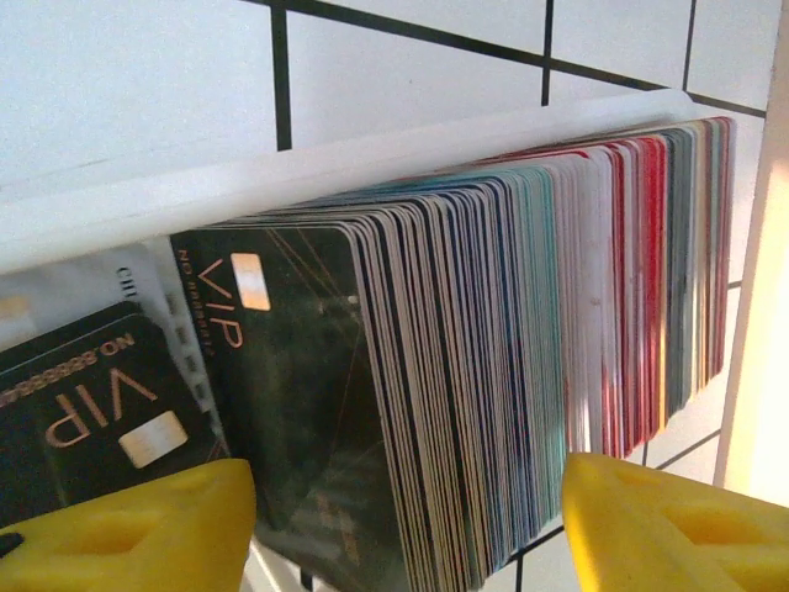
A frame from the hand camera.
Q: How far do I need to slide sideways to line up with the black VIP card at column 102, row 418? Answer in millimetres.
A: For the black VIP card at column 102, row 418: 60 mm left.
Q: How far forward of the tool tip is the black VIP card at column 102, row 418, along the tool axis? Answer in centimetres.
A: Around 0.7 cm to go.
